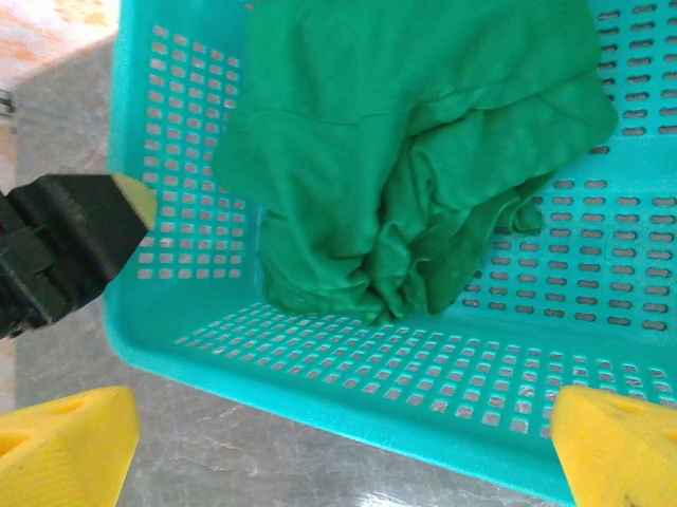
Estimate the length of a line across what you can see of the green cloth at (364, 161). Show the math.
Physical size ≈ 20.3 cm
Edge pixels: (214, 161), (572, 161)
Size in the image = 572 − 214 = 358 px
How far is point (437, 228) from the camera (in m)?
0.230
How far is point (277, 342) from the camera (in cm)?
22.5
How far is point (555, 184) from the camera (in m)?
0.227
